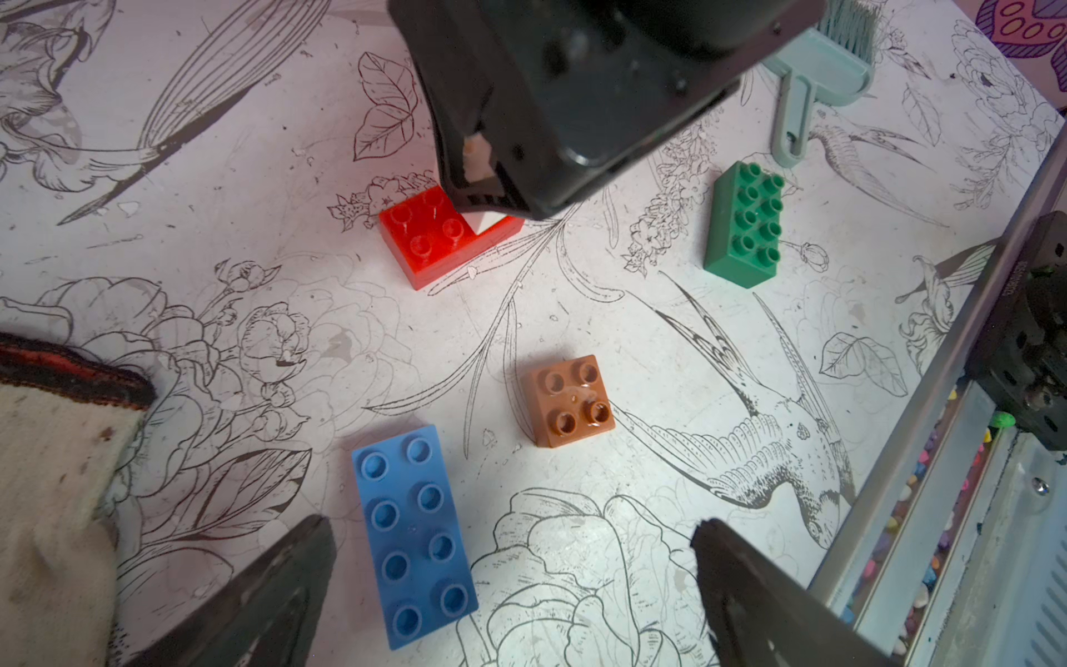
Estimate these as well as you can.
Input: Suppose a radar at the camera lens pinged once. Would the echo off the green brick at (x=742, y=255) arrive after the echo off the blue brick at (x=402, y=476)?
A. no B. yes
Output: B. yes
Input: If the green brick at (x=742, y=255) and the blue brick at (x=402, y=476) swapped places, on which side of the green brick at (x=742, y=255) would the blue brick at (x=402, y=476) then be in the image, left or right?
A. left B. right
Output: B. right
Input: Cutting a strip off one side of this photo to lose the blue brick at (x=402, y=476) but keep the green brick at (x=742, y=255), which side should I cut, right or left?
A. right B. left
Output: B. left
Input: Does reaching the blue brick at (x=402, y=476) with the camera take a longer move than reaching the green brick at (x=742, y=255)?
A. yes B. no
Output: B. no
